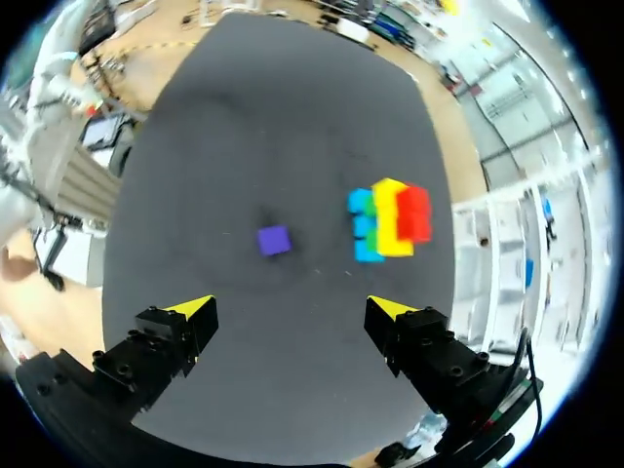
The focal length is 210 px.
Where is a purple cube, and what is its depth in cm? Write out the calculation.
Pixel: (274, 241)
Edge pixels: (260, 243), (288, 236)
Size in the image = √((288 - 260)² + (243 - 236)²) = 29 px
True size ≈ 3.3 cm
Distance from the camera = focal length × true size / size in the image = 210 × 3.3 / 29 = 23.9 cm
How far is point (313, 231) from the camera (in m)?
0.28
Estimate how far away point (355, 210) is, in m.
0.30
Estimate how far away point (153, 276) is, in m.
0.20
